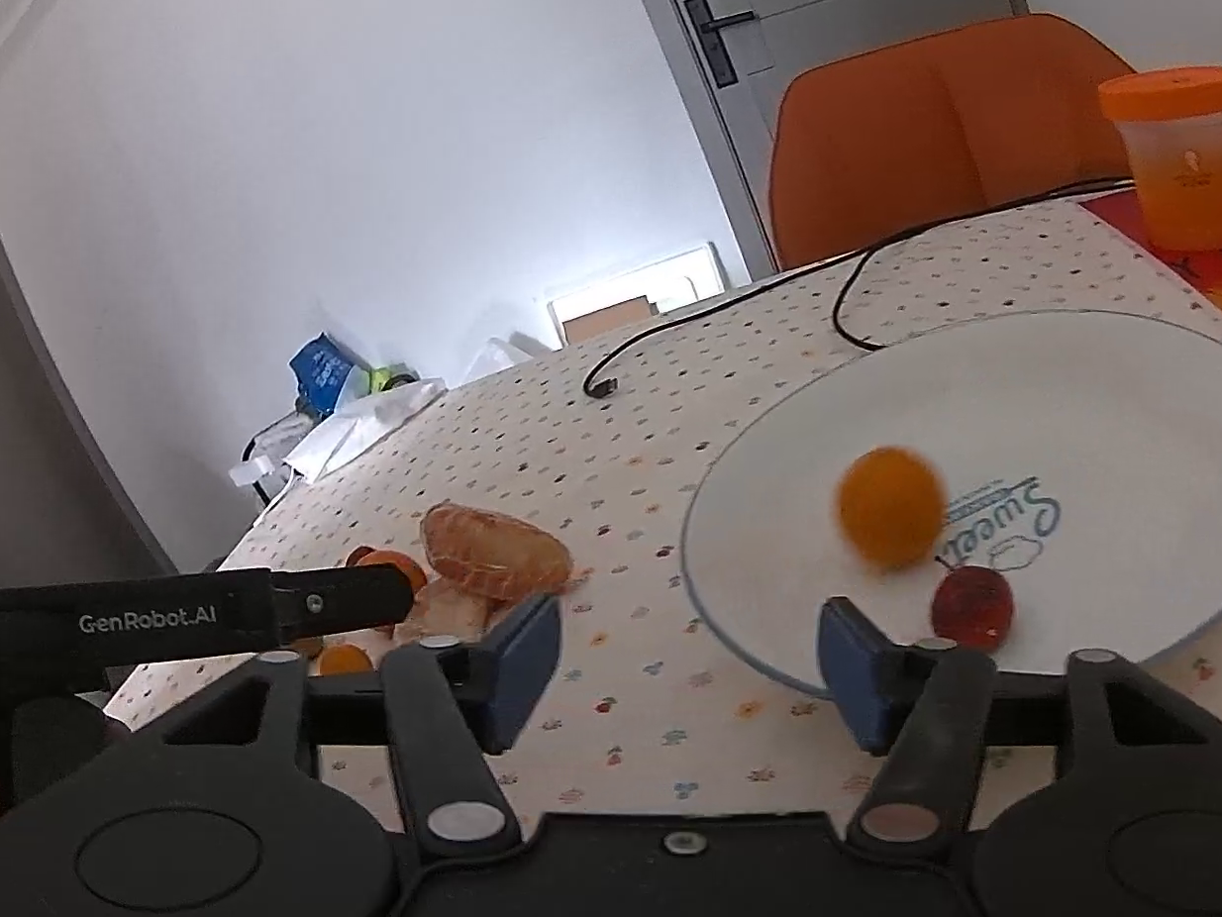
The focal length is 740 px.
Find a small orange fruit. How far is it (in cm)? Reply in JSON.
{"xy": [887, 495], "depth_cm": 22.9}
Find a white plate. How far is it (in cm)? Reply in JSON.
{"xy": [1118, 459], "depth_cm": 23.1}
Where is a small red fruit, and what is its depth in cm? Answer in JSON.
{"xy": [974, 607], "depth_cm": 18.5}
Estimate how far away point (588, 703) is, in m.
0.245
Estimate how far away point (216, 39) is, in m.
1.598
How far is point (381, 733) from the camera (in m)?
0.084
